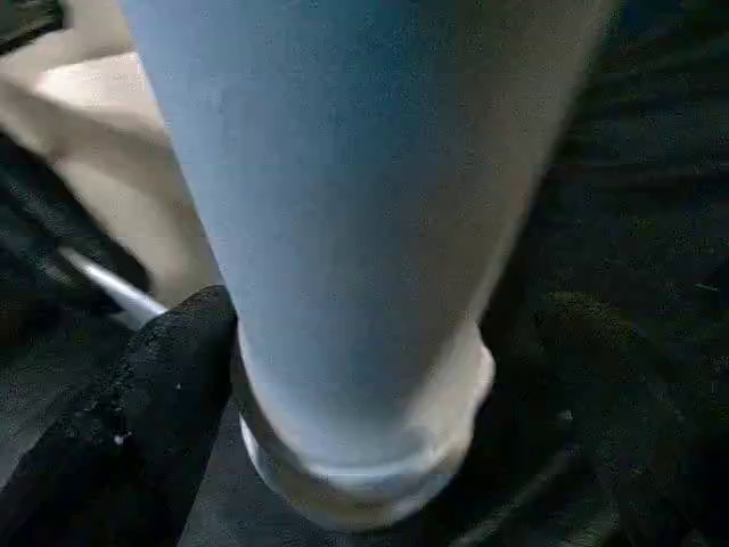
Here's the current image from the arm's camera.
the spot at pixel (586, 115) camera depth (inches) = 9
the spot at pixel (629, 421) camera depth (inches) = 3
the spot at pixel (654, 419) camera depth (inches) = 3
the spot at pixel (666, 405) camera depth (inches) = 3
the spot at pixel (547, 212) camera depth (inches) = 7
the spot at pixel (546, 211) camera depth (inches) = 7
